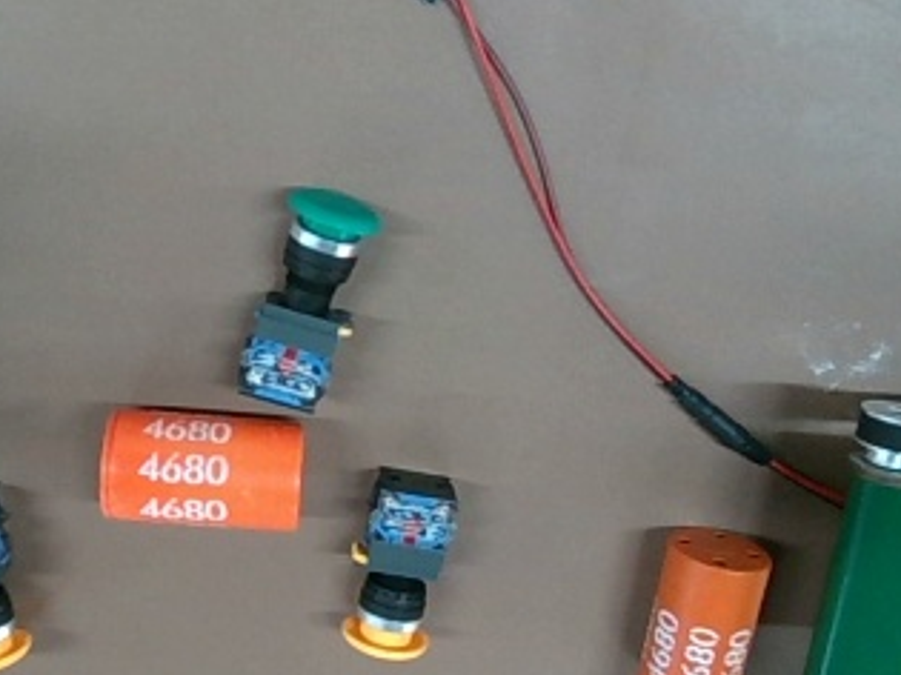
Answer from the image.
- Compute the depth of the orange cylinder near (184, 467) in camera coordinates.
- 17.6 in.
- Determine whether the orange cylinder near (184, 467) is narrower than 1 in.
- No.
